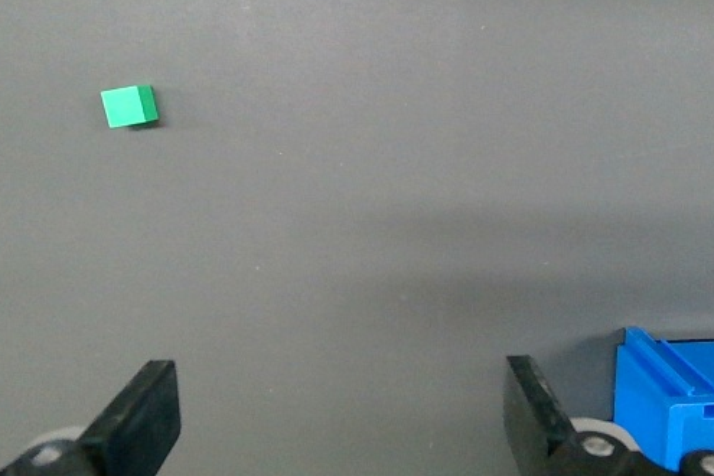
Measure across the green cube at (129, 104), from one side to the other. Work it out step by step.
Actual size ≈ 3.7 cm
Edges: (126, 86), (133, 125)
Size in pixels = sqrt((133 - 126)^2 + (125 - 86)^2) = 40 px
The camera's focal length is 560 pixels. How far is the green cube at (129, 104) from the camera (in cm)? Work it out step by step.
Depth = focal length * actual size / size in pixels = 560 * 3.7 / 40 = 51.8 cm
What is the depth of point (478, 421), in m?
0.633
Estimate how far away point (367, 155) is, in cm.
57.6
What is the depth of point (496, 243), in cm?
59.5
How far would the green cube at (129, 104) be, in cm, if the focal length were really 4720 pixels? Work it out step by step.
Depth = focal length * actual size / size in pixels = 4720 * 3.7 / 40 = 436.6 cm
